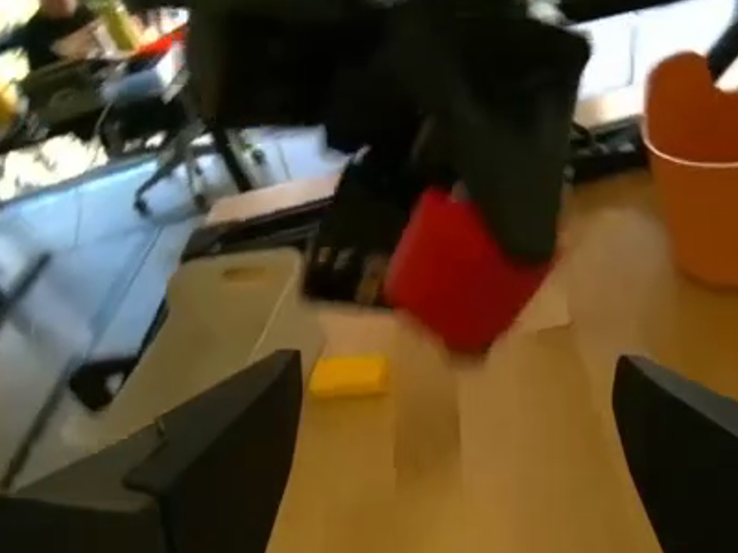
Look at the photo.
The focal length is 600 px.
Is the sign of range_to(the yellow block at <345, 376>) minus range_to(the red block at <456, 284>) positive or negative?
positive
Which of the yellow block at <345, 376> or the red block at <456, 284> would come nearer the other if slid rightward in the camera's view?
the yellow block
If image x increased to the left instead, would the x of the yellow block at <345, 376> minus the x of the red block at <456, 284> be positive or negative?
positive
